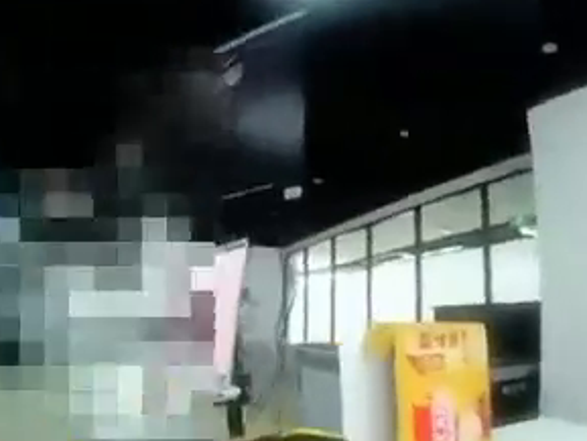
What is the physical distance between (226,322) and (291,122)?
13.54 inches

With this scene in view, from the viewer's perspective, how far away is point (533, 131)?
108.10 inches

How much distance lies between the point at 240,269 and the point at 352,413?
14.24 inches

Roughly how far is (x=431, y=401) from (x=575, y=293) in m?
2.555

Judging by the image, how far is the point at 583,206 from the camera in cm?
235.6

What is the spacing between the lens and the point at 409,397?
0.395 m

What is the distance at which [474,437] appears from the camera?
42.8 centimetres

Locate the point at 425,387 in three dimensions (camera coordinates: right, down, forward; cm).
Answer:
(13.6, 17.3, 41.0)

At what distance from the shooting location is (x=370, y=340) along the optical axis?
0.434 m

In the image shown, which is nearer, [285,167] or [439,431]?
[439,431]

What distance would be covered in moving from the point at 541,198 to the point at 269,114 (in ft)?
8.580

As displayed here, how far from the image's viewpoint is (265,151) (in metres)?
0.685

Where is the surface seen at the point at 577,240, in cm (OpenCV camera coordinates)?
(183.4, 7.3, 237.1)

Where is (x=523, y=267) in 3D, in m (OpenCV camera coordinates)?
(1.929, 0.354, 3.263)

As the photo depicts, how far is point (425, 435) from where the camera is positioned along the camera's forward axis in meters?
0.391

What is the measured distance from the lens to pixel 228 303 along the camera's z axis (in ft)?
2.365

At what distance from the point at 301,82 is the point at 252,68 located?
121 mm

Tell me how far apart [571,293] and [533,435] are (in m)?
2.087

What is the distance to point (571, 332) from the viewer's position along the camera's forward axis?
230.2cm
